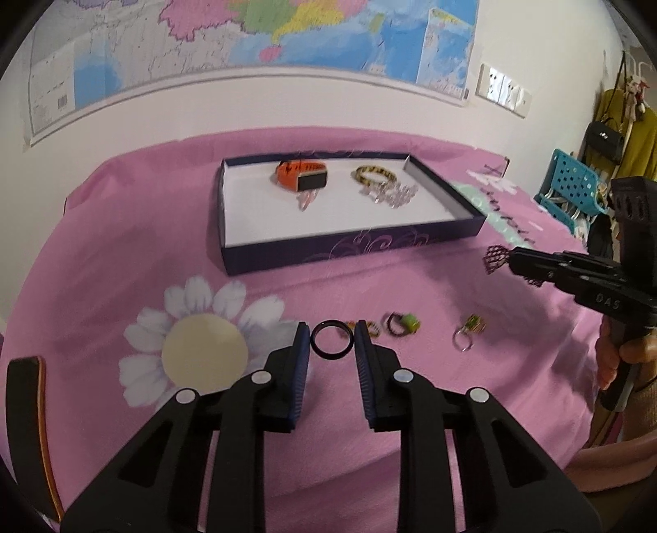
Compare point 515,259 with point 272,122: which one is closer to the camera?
point 515,259
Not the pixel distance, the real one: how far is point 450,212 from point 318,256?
22 cm
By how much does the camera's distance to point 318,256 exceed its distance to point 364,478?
11 cm
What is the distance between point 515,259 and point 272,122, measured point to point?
40 cm
